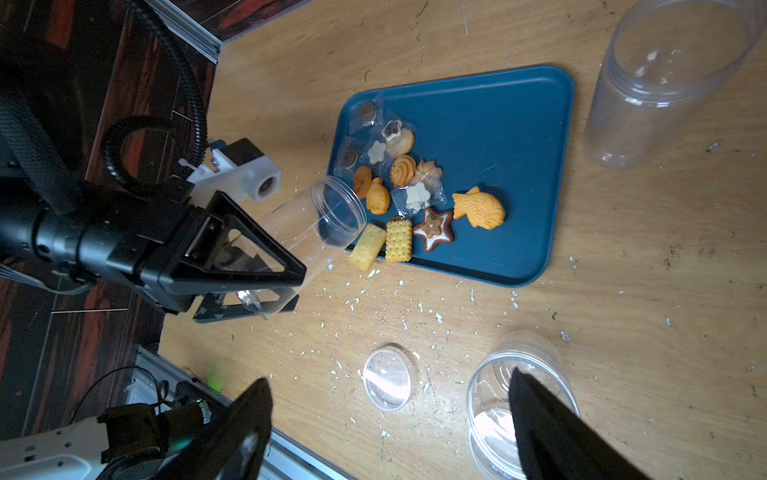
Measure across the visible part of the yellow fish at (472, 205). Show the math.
Actual span ≈ 6.1 cm
Opposite edges: (452, 196), (504, 219)
Span in the image = √((504 - 452)² + (219 - 196)²) = 57 px
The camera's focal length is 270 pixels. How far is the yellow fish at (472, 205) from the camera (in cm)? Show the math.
Distance = focal length · actual span / span in the image = 270 · 6.1 / 57 = 28.9 cm
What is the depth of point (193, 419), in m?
0.437
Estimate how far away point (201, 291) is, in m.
0.164
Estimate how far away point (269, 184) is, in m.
0.252
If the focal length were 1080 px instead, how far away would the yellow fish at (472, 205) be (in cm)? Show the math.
Distance = focal length · actual span / span in the image = 1080 · 6.1 / 57 = 115.6 cm
